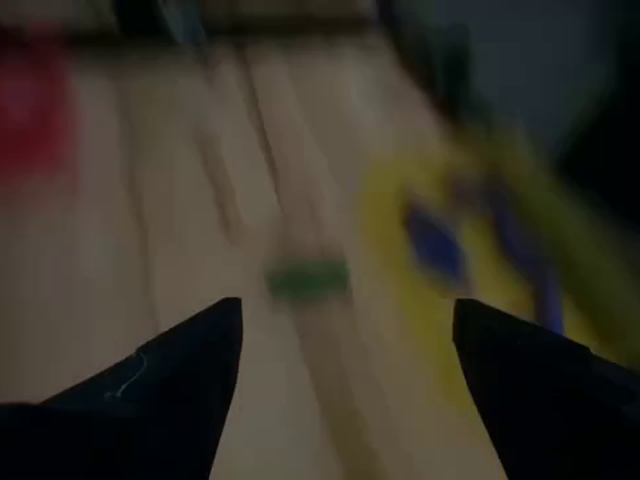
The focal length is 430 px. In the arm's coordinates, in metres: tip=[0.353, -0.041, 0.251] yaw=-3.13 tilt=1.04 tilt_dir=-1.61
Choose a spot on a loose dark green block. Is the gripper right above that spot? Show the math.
Loose dark green block: pixel (307, 282)
Spot straight below the gripper: below the image
Offset right in the image ~ 0.010 m
Offset up in the image ~ 0.179 m
Image right, in the arm's axes = (cos(yaw), sin(yaw)) = (cos(-3.13), sin(-3.13)) = (-1.000, -0.012)
Image up, in the arm's axes = (-sin(yaw), cos(yaw)) = (0.012, -1.000)
Move = offset right * image right + offset up * image up = 0.010 * (-1.000, -0.012) + 0.179 * (0.012, -1.000) = (-0.008, -0.179) m
New position = tip + move = (0.353, -0.041) + (-0.008, -0.179) = (0.345, -0.220) m
Distance to move = sqrt((-0.008)**2 + (-0.179)**2) = 0.179 m
Lined up (within 0.02 m)? 0.179 >= 0.02, so no
